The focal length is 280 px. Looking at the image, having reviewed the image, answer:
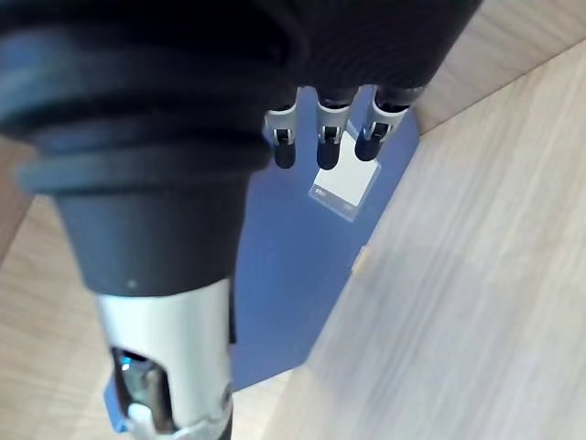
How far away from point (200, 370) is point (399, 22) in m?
0.095

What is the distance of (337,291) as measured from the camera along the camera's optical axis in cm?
38.0

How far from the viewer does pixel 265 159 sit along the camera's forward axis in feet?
0.204

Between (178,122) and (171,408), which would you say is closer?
(178,122)

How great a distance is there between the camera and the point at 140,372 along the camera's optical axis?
0.217 ft

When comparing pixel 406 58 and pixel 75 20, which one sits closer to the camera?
pixel 75 20

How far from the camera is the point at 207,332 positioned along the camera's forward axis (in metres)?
0.066

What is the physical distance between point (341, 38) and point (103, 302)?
8.1cm

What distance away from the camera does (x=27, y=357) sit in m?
0.349

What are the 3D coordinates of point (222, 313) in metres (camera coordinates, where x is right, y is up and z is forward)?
(-0.016, -0.021, 0.069)

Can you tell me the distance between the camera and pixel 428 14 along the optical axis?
0.059 metres

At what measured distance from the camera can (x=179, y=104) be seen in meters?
0.047

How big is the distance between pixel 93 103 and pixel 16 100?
14 mm

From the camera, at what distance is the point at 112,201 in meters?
0.052

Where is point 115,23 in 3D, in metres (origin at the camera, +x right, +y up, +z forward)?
(-0.027, 0.033, 0.042)
